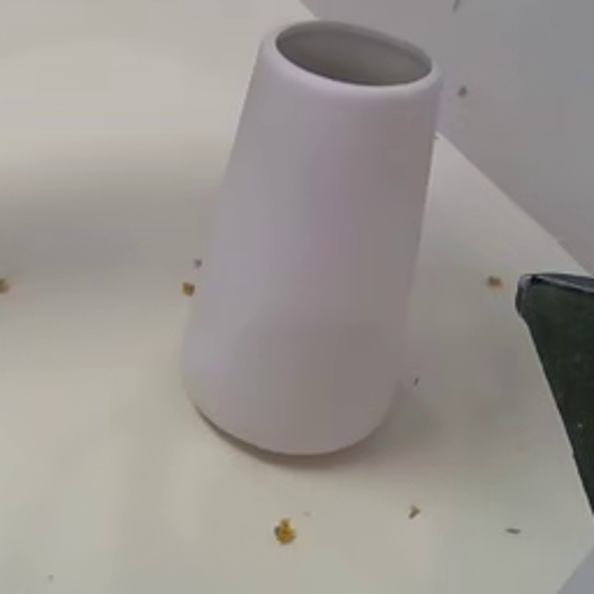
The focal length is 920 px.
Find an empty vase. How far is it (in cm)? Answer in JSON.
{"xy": [321, 240], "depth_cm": 28.2}
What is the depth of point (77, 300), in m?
0.395
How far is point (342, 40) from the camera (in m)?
0.298
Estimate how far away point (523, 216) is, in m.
0.487
